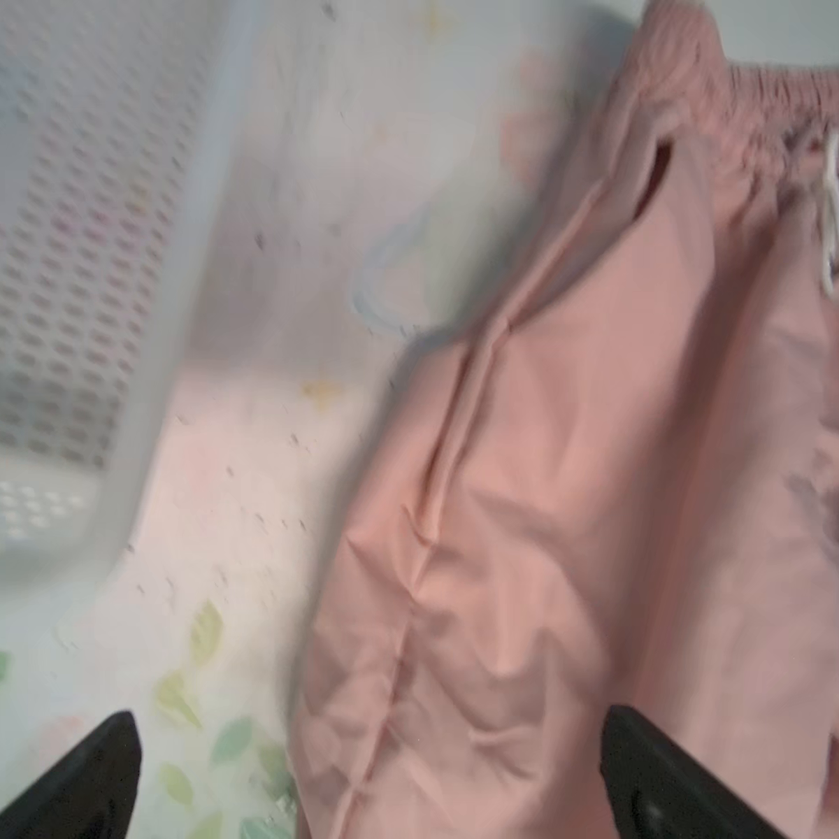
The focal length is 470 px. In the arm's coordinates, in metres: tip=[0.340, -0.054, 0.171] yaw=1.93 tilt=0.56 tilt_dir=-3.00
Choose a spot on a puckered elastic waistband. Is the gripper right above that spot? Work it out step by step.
Puckered elastic waistband: pixel (747, 106)
Spot straight below the gripper: (323, 583)
Error right in the image ≈ 0.263 m
Error up in the image ≈ 0.271 m
Image right, in the arm's axes = (cos(yaw), sin(yaw)) = (cos(1.93), sin(1.93)) = (-0.352, 0.936)
Image up, in the arm's axes = (-sin(yaw), cos(yaw)) = (-0.936, -0.352)
Move = error right · image right + error up · image up = 0.263 · (-0.352, 0.936) + 0.271 · (-0.936, -0.352) = (-0.346, 0.151) m
New position = tip + move = (0.340, -0.054) + (-0.346, 0.151) = (-0.006, 0.097) m
Length of the move = √((-0.346)² + 0.151²) = 0.378 m
Lined up (within 0.02 m)? 0.378 ≥ 0.02, so no
